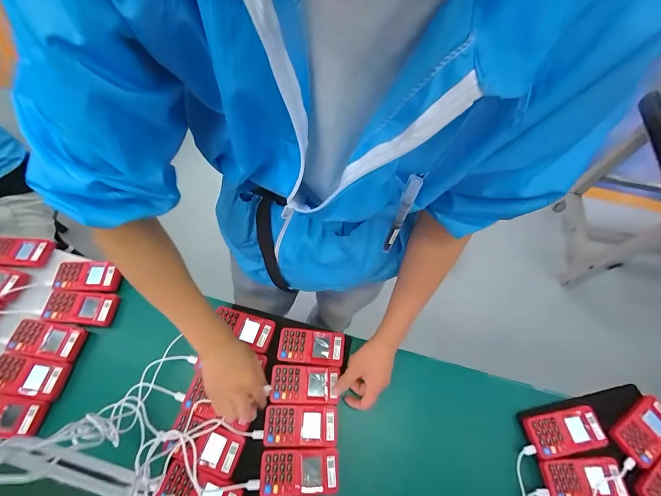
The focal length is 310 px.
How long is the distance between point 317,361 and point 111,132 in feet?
1.528

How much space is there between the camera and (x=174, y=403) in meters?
0.545

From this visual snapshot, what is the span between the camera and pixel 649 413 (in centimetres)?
55.3

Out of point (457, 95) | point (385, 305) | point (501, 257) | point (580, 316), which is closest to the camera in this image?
point (457, 95)

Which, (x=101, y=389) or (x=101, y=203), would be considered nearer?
(x=101, y=203)

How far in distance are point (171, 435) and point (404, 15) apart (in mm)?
594

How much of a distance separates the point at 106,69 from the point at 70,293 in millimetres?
585

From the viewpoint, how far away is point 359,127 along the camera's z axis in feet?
0.830

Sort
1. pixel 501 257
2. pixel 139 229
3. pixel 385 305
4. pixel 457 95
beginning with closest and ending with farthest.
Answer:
1. pixel 457 95
2. pixel 139 229
3. pixel 385 305
4. pixel 501 257

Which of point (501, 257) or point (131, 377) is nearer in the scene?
point (131, 377)

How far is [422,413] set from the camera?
0.651 m

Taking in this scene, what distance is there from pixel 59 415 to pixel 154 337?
194 mm

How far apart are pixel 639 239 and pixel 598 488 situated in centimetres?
95.9

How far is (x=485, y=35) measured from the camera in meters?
0.180

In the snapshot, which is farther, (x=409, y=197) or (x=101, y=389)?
(x=101, y=389)

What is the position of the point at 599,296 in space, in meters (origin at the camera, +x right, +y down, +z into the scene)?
(1.423, 0.255, 1.654)

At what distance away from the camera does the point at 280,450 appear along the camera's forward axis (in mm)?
504

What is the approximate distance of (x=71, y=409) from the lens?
0.549m

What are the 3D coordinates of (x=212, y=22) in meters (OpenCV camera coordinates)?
(-0.070, -0.133, 0.185)

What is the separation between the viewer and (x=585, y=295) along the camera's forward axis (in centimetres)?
171.1

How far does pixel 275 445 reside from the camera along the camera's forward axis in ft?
1.667

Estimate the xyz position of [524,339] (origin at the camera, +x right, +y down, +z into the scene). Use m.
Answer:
(1.172, 0.551, 1.891)

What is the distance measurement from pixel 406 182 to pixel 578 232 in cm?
159.6
